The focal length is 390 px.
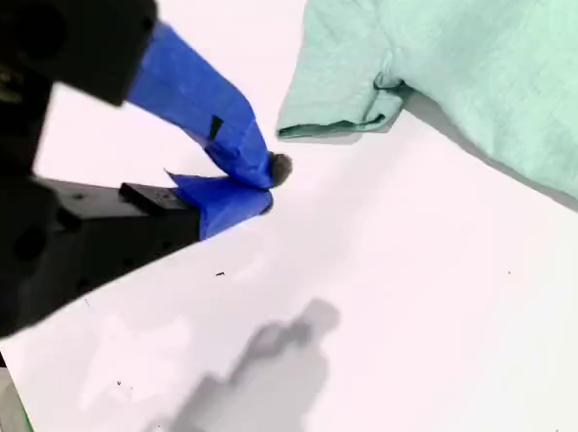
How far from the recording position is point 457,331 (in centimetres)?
13.2

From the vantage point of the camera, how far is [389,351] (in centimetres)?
14.3

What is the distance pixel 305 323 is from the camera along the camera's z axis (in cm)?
16.4

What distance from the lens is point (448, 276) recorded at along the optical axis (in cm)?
13.9

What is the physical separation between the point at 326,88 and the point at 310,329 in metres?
0.106

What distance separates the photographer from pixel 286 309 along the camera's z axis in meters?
0.171

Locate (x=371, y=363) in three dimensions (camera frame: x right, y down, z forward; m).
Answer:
(0.031, 0.057, 0.145)

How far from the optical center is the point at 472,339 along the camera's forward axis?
12.9cm

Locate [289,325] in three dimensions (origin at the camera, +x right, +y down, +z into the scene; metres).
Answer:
(0.000, 0.048, 0.169)

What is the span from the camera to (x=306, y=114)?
0.176 metres

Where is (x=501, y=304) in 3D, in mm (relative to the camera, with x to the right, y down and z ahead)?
(72, 30, 128)

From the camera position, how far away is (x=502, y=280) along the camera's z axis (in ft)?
0.427

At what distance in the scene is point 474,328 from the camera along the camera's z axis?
0.130m
